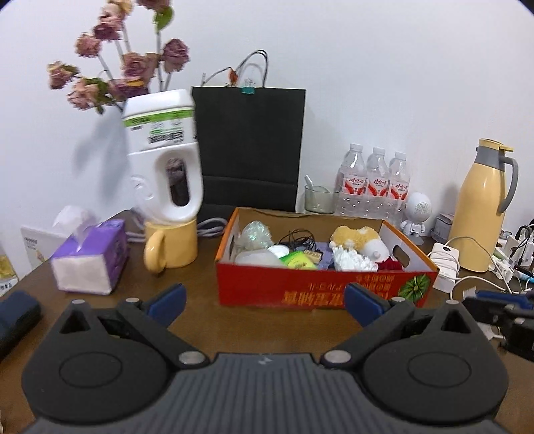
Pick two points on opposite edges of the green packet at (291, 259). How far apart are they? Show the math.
Physical size ≈ 5.0 cm
Edges: (280, 259), (311, 260)
Size in pixels = √((311 - 280)² + (260 - 259)²) = 31 px
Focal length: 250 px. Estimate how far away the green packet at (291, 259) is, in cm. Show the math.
Depth = focal length · physical size / size in pixels = 250 · 5.0 / 31 = 40.3 cm
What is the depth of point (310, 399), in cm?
4.4
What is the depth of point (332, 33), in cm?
47.5
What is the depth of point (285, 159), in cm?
49.7
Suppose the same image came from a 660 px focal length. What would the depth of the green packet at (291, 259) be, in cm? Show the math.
Depth = focal length · physical size / size in pixels = 660 · 5.0 / 31 = 106.5 cm
